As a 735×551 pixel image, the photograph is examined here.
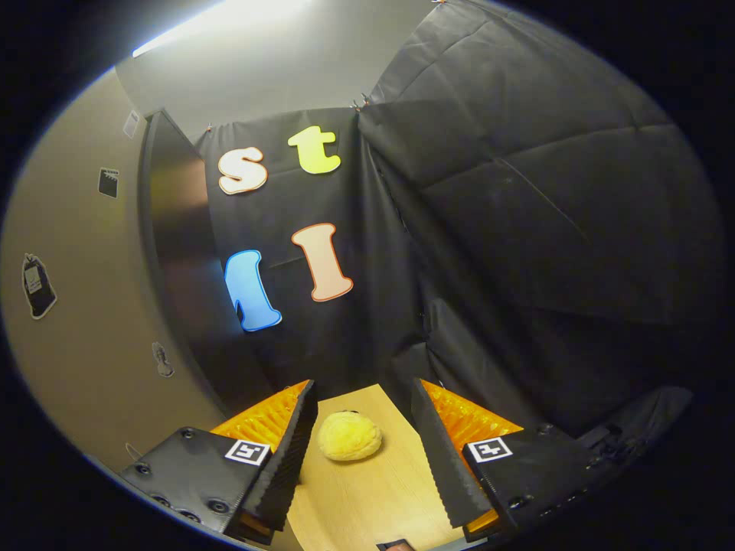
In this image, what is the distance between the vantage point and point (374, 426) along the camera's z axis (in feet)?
1.646

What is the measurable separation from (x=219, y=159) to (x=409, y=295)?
99.2cm

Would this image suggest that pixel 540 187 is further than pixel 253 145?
No

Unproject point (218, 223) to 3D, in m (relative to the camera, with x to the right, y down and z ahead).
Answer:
(-0.527, -0.215, 0.739)

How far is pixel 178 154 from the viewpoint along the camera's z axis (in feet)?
1.032

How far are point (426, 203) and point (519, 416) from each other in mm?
852

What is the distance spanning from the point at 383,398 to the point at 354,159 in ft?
3.577

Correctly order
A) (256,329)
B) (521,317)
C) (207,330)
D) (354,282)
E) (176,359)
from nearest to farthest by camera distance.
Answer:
(176,359) → (207,330) → (521,317) → (256,329) → (354,282)

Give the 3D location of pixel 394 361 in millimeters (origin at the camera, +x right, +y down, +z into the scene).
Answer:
(119, 423, 998)

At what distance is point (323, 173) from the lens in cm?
92.1

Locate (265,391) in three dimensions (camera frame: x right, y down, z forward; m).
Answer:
(-0.264, 0.340, 0.530)

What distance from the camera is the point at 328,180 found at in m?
0.928

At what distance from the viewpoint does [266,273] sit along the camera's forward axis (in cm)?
80.9

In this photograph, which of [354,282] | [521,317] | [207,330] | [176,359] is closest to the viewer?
[176,359]

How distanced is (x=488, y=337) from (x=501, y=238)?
0.373m

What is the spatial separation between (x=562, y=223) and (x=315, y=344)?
88.0 cm

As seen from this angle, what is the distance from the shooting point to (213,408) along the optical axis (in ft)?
0.867

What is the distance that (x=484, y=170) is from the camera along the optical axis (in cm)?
46.1

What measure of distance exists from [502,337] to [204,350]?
71.6 cm

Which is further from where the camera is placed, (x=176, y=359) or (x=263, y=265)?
(x=263, y=265)

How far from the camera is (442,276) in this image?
80.7 cm

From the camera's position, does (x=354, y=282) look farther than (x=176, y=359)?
Yes

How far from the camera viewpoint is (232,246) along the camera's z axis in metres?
0.761
